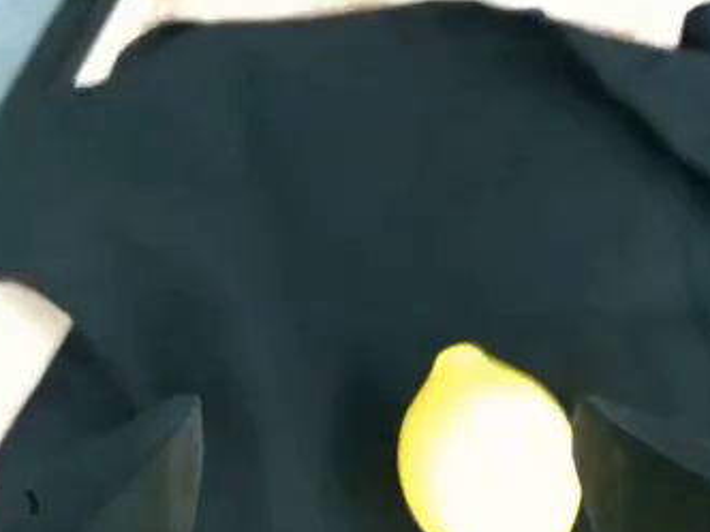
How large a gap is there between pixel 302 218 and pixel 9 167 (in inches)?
3.47

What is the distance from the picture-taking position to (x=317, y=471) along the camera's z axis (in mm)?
170

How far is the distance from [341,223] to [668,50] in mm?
109

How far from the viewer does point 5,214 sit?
196 millimetres

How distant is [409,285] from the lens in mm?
190

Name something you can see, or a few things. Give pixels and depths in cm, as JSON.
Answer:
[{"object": "yellow lemon-shaped produce", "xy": [490, 468], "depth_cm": 15.5}]

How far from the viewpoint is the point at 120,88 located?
0.714 feet

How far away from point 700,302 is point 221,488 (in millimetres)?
136

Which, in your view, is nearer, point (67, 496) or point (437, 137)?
point (67, 496)

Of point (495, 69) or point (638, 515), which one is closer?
point (638, 515)

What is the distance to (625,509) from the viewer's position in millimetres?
91

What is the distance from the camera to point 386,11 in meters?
0.224

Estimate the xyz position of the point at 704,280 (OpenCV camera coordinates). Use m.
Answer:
(0.095, 0.004, 0.192)

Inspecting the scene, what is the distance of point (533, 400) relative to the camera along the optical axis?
16.2cm

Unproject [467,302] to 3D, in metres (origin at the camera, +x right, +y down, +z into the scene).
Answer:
(0.030, 0.010, 0.189)

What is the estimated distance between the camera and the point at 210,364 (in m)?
0.175

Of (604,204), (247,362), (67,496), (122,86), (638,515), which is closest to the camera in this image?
(67,496)
